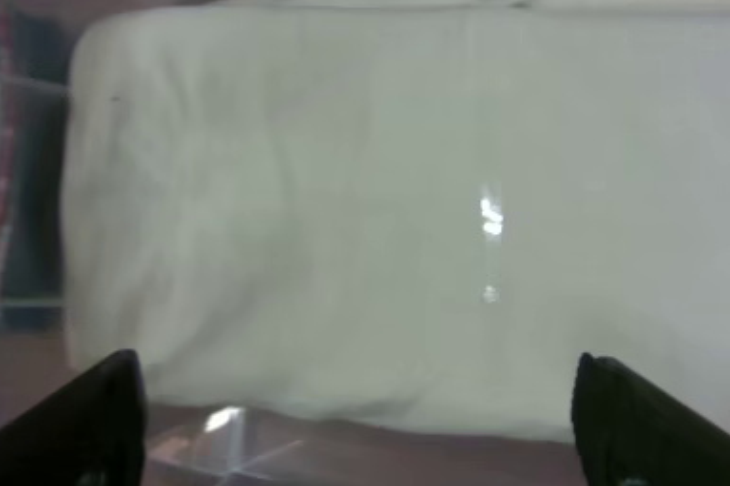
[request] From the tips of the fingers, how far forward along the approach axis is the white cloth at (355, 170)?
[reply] 139 mm
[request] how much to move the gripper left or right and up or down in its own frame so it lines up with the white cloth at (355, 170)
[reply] left: 8 mm / down: 31 mm
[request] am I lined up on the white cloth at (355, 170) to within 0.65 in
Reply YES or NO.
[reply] NO
